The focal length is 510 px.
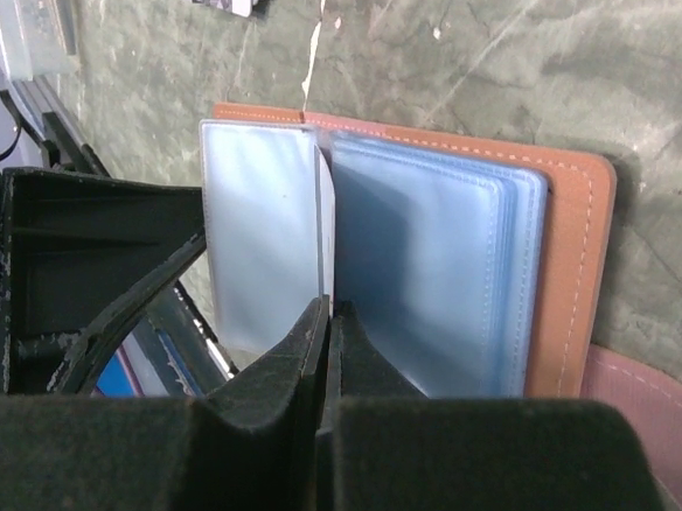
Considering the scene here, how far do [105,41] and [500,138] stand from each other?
277 millimetres

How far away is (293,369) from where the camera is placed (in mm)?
92

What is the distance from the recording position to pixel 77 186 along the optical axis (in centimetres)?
18.5

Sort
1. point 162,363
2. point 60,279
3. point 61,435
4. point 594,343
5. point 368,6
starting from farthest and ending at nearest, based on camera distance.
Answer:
point 162,363 → point 60,279 → point 368,6 → point 594,343 → point 61,435

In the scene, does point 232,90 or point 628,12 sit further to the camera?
point 232,90

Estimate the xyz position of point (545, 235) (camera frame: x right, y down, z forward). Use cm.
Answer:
(4.3, -0.4, 10.5)

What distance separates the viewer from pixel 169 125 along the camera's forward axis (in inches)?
10.15

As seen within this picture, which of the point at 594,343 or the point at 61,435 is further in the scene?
the point at 594,343

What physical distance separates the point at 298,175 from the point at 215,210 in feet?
0.147

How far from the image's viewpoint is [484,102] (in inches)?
4.39

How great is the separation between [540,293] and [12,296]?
157 mm

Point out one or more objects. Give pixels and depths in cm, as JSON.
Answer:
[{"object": "card holder", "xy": [572, 260], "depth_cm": 10.2}]

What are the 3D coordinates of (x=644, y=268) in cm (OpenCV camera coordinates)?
(5.8, 0.3, 9.4)

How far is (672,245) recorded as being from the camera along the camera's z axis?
0.089m

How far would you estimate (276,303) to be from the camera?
0.192m

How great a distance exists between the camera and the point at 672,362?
3.75 inches

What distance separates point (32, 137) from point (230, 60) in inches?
13.95

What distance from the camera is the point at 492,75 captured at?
10.8 cm
